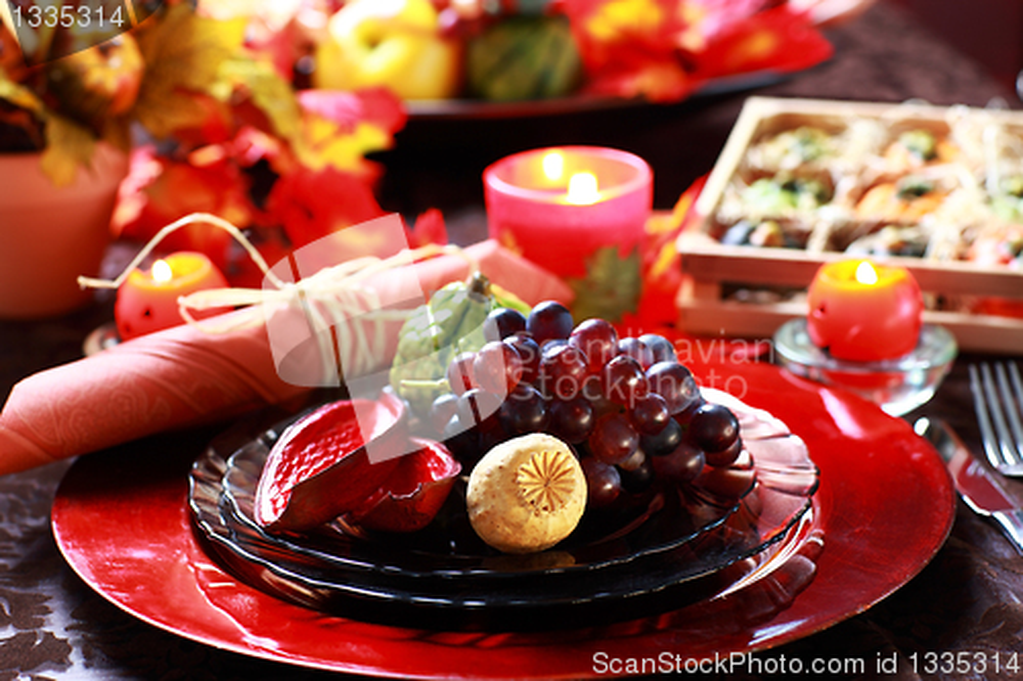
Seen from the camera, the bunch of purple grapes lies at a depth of 58.9 centimetres.
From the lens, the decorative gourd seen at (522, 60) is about 108.5 centimetres away.
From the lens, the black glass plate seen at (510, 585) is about 53.7 centimetres away.
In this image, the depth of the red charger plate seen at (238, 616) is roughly 54.2 centimetres.
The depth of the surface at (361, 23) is 110.8 centimetres.
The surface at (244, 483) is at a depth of 59.4 centimetres.
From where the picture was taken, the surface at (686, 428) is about 60.1 centimetres away.
